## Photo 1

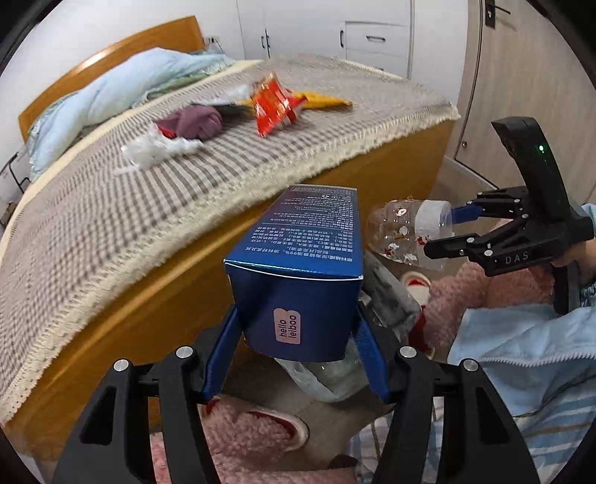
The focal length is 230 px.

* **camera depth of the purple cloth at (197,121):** 284 millimeters
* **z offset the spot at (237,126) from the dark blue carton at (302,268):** 238 millimeters
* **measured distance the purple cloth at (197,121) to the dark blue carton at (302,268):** 317 millimeters
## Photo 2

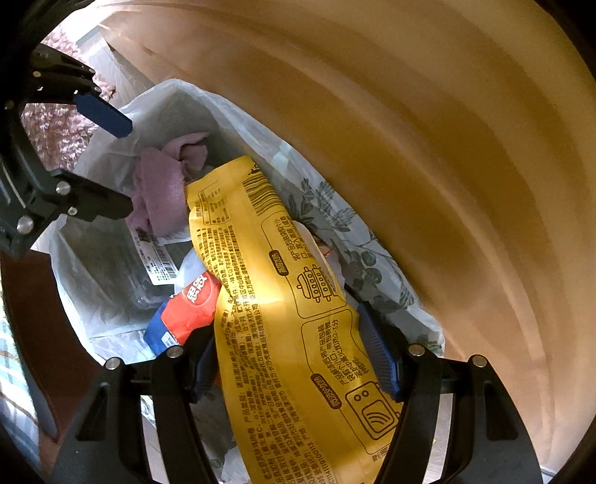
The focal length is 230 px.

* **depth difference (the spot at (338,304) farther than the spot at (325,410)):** 29 millimeters
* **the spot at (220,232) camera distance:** 116 millimeters
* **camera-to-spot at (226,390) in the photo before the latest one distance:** 508 millimeters
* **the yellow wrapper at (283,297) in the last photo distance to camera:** 101 millimeters
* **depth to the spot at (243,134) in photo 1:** 299 millimeters
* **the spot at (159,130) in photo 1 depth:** 292 millimeters
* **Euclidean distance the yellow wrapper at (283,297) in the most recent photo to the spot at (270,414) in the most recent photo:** 52 millimeters
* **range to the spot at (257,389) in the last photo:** 81 millimeters
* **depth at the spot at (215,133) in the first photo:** 311 millimeters
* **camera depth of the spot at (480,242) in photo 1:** 125 millimeters
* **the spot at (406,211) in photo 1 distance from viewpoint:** 204 millimeters
